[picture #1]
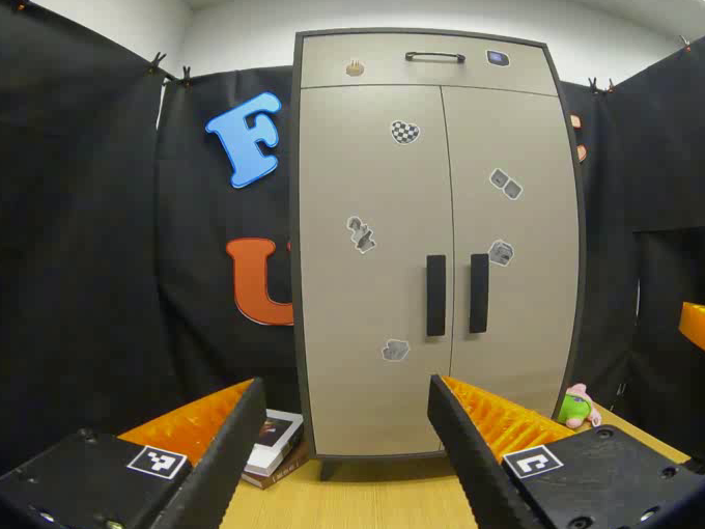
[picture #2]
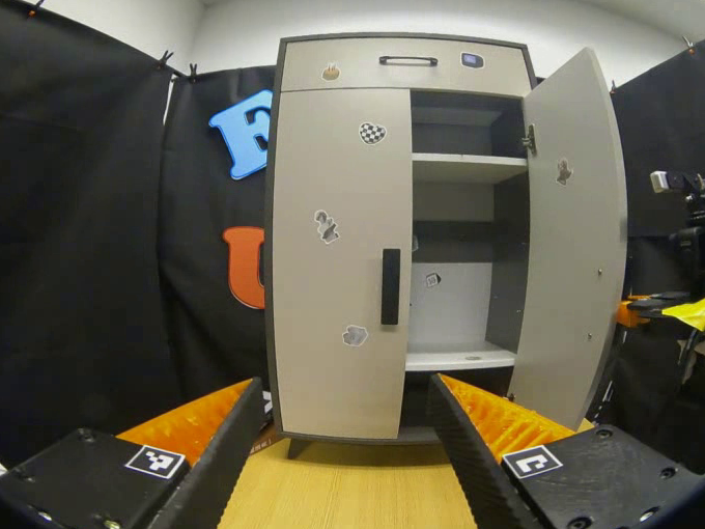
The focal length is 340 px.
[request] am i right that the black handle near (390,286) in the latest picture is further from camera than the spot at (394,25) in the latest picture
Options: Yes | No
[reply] No
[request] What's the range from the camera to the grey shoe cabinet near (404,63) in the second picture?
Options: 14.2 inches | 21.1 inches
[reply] 21.1 inches
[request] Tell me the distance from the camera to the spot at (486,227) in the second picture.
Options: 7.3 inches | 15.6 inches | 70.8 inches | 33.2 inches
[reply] 33.2 inches
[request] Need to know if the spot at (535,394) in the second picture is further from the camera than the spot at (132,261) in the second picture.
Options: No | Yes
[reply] No
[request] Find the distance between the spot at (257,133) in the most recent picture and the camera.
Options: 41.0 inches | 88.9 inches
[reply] 41.0 inches
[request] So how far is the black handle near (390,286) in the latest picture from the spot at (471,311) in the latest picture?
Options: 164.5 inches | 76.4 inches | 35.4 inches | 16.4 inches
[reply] 16.4 inches
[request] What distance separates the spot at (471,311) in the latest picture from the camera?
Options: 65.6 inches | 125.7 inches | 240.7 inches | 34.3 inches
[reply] 34.3 inches
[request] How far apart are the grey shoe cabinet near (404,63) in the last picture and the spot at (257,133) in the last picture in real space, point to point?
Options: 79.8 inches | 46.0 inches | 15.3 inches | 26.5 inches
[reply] 26.5 inches
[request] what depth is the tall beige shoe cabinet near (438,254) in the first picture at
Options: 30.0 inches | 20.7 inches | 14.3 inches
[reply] 20.7 inches
